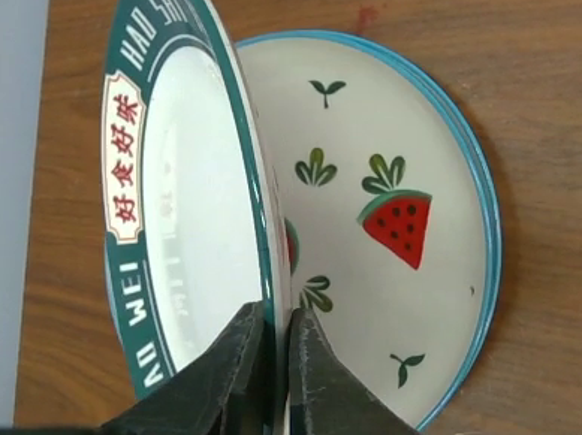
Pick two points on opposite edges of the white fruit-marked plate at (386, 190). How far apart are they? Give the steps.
Actual size ≈ 16.9 cm
Edges: (347, 34), (432, 418)
Size in pixels = √((432 − 347)² + (418 − 34)²) = 393 px
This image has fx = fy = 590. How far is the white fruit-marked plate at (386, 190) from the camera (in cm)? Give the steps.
Depth = focal length × actual size ÷ size in pixels = 590 × 16.9 ÷ 393 = 25.4 cm
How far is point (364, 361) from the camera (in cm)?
26.0
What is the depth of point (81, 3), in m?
0.376
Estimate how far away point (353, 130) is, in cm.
26.3
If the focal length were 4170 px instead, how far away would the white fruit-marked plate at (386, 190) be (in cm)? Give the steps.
Depth = focal length × actual size ÷ size in pixels = 4170 × 16.9 ÷ 393 = 179.3 cm
